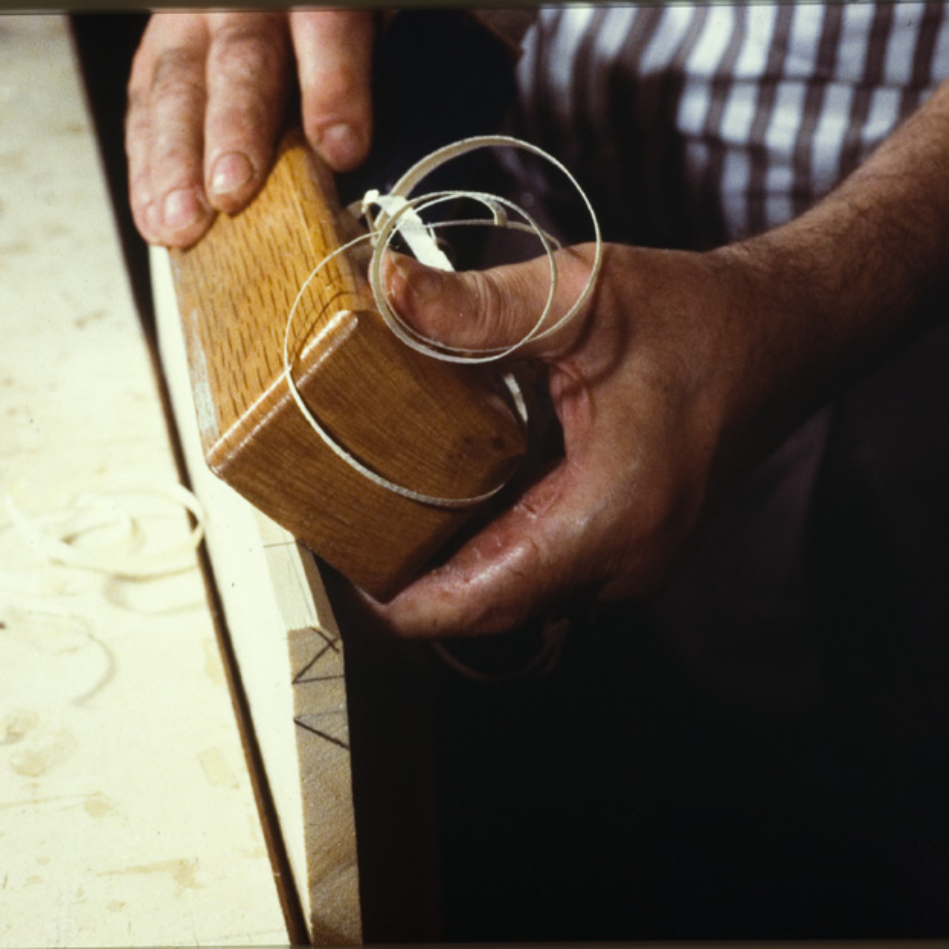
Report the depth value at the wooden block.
18.3 inches
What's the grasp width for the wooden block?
2.5 inches
